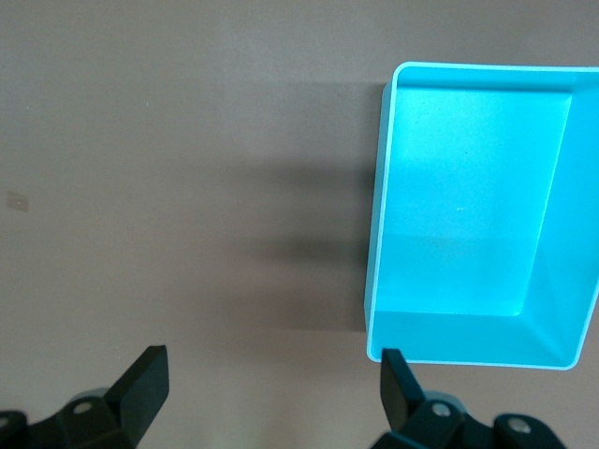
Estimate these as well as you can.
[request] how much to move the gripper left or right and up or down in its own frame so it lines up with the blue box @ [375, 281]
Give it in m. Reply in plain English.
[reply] The in-plane displacement from the gripper axis to the blue box @ [375, 281] amounts to 0.093 m right and 0.027 m down.
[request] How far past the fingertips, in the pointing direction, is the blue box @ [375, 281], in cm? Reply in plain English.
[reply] To be level with the blue box @ [375, 281], the gripper must still advance 22.8 cm.
